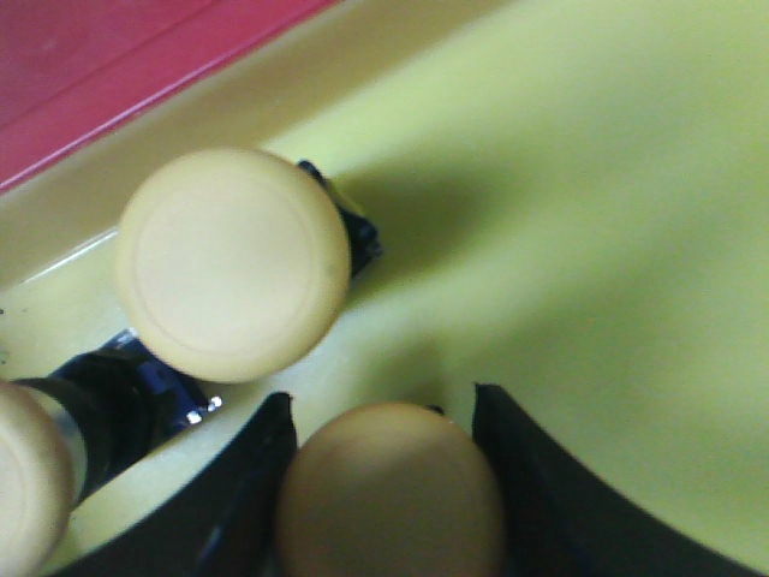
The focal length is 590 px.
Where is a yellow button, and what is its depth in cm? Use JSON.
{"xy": [233, 247], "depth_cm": 9.5}
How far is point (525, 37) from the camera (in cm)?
16.8
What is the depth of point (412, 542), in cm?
8.7
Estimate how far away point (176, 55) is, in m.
0.142
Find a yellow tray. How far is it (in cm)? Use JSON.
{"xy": [554, 159], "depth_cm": 16.7}
